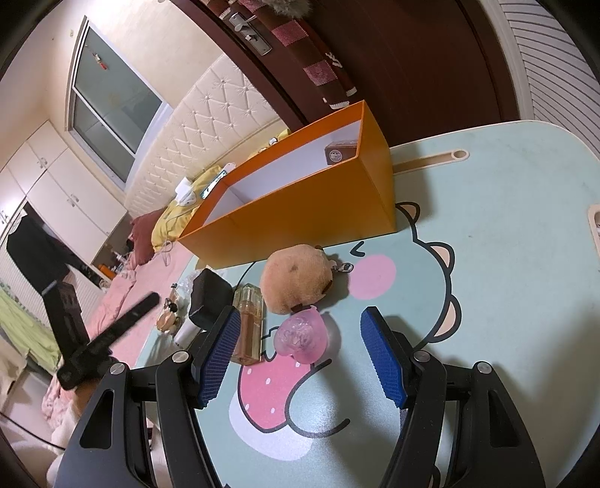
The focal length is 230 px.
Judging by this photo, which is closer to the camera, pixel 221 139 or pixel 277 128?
pixel 277 128

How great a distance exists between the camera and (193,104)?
74.1 centimetres

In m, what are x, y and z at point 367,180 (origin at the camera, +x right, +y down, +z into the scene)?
(0.042, -0.043, 0.132)

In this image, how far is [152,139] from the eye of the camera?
970mm

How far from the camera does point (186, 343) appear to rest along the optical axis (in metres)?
0.215

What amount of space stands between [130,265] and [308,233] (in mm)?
1813

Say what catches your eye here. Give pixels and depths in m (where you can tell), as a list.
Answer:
- black box (208, 302): 0.186 m
- orange box (300, 210): 0.166 m
- amber glass bottle (249, 327)
- brown plush toy (298, 282): 0.151 m
- small brown carton (340, 153): 0.212 m

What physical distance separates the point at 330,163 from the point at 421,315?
171 millimetres

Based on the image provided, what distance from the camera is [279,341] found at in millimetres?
140

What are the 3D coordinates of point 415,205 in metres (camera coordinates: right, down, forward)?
(0.093, -0.037, 0.165)

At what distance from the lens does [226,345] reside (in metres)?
0.095

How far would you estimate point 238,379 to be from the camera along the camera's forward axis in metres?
0.154

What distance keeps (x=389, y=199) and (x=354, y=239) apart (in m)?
0.041

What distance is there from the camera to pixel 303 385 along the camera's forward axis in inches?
4.90

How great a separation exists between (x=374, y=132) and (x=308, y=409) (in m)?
0.213

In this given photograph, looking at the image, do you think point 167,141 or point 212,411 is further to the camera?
point 167,141

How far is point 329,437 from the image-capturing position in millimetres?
93

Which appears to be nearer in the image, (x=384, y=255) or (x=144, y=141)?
(x=384, y=255)
